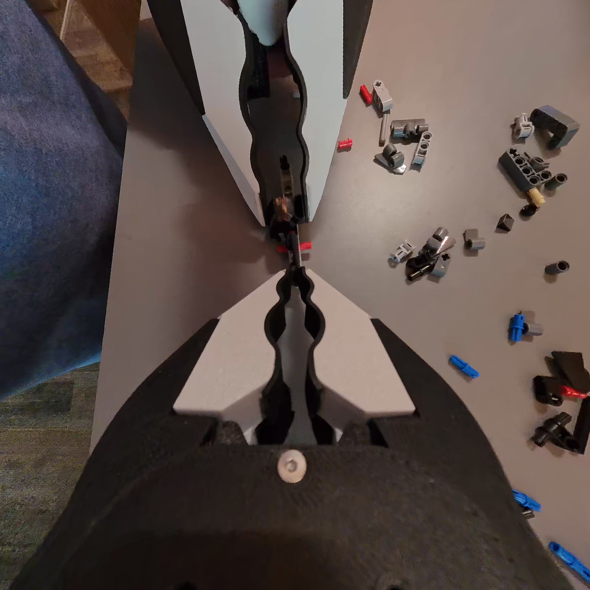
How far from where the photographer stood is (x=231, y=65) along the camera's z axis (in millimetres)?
114

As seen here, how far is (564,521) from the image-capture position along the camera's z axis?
13.0 centimetres

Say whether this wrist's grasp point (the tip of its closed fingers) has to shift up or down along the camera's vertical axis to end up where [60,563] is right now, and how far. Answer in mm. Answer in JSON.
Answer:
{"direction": "down", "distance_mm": 59}

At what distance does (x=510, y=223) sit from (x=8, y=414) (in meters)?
1.991

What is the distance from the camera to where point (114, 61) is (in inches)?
61.07

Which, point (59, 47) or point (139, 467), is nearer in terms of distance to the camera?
point (139, 467)

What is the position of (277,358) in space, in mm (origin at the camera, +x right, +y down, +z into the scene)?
(-6, 20, 78)

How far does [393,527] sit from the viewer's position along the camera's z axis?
1.65 inches

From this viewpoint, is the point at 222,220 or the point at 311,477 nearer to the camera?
the point at 311,477

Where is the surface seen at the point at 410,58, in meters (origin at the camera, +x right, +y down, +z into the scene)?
(0.092, -0.189, 0.198)

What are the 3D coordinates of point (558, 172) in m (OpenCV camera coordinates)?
(0.178, -0.083, 0.167)

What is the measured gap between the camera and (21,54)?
0.480ft

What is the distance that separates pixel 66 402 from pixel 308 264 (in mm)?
1618

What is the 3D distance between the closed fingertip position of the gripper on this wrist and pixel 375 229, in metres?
0.067

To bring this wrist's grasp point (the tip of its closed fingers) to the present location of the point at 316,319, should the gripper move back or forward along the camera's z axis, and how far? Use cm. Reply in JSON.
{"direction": "back", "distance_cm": 5.2}

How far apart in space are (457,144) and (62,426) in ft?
5.755

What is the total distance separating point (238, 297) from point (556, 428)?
197 millimetres

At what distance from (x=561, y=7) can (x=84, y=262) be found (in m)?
0.419

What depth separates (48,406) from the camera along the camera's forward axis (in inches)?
47.63

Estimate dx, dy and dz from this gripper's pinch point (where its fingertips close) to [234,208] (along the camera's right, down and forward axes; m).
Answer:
(-0.047, -0.051, 0.035)

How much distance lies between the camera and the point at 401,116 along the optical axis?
0.619 feet

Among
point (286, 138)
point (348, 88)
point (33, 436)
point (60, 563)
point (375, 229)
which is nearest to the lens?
point (60, 563)

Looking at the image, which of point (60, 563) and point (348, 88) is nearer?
point (60, 563)

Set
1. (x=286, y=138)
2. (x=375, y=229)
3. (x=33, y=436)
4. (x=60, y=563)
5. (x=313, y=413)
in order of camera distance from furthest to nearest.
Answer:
(x=33, y=436) > (x=286, y=138) > (x=375, y=229) > (x=313, y=413) > (x=60, y=563)

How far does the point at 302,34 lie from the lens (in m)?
0.109

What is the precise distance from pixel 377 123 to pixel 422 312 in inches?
5.80

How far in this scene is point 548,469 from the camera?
13.5 centimetres
